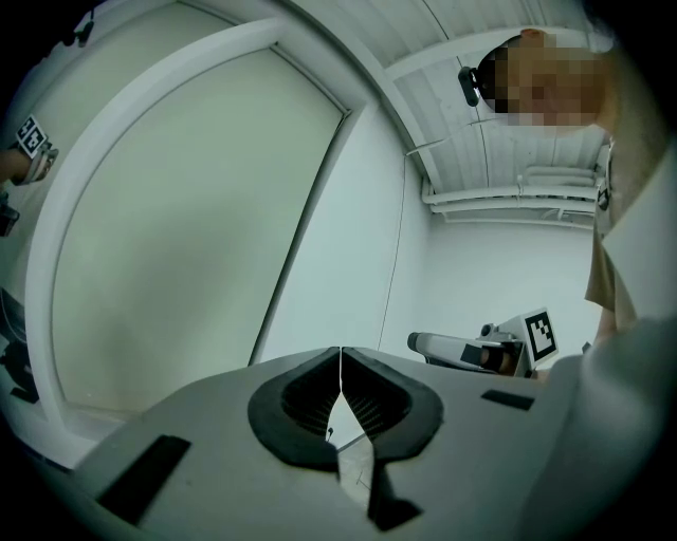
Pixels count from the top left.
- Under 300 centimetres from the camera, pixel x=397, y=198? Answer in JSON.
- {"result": true}
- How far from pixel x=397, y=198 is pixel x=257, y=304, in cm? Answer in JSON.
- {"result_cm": 117.8}
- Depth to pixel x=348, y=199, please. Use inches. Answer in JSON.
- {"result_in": 30.0}
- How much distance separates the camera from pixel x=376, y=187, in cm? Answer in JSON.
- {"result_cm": 93.3}
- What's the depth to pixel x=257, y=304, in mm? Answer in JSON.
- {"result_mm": 548}
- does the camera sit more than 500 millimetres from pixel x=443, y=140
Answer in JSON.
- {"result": true}
